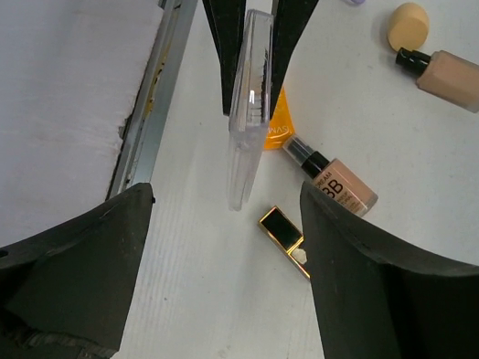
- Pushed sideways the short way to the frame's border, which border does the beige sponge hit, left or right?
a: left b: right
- b
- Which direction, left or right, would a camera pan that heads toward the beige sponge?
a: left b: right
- b
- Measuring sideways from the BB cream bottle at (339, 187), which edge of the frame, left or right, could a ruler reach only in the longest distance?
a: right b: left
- b
